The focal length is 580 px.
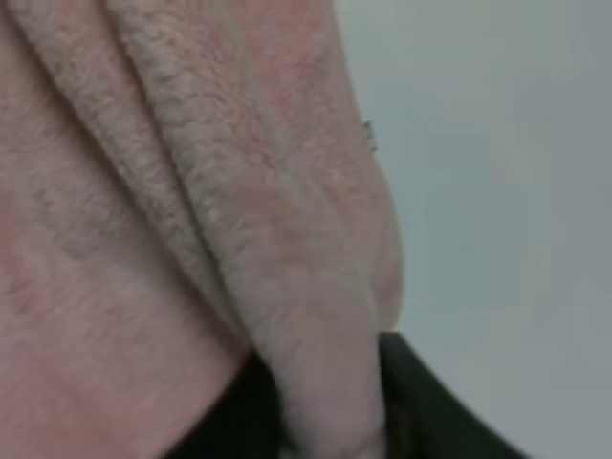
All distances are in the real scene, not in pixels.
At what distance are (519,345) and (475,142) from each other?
0.277 ft

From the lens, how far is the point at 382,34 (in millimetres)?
216

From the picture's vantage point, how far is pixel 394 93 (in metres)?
0.218

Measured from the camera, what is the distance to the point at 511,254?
238 mm

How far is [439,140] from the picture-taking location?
22.8 centimetres

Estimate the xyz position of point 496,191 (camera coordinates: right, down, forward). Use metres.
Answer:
(0.076, -0.015, 0.237)

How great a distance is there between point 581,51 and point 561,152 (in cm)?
4.4

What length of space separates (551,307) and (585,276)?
2.2 cm

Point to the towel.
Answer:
(239, 191)

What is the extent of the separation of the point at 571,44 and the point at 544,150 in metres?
0.046

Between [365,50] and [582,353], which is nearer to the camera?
[365,50]

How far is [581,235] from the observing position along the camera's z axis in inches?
9.79

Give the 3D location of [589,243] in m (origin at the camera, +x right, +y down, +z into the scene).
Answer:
(0.119, 0.006, 0.250)

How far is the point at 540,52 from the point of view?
242 mm

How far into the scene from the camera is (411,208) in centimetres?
21.9

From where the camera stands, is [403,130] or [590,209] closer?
[403,130]

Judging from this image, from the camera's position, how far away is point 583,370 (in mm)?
249
